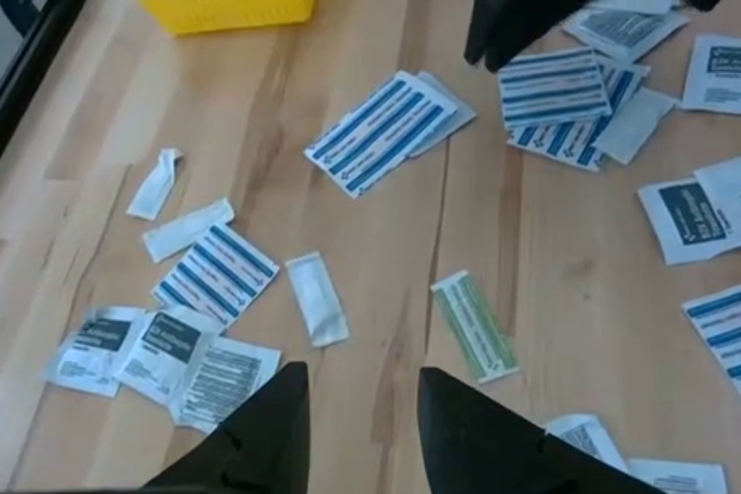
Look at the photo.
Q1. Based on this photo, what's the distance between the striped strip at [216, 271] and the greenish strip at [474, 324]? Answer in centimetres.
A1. 15.7 centimetres

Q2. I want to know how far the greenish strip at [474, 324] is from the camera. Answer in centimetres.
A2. 27.4 centimetres

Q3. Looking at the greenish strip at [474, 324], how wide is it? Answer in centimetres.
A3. 2.1 centimetres

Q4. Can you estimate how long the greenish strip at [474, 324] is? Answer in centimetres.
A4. 6.1 centimetres

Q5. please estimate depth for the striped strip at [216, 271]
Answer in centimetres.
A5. 32.6 centimetres

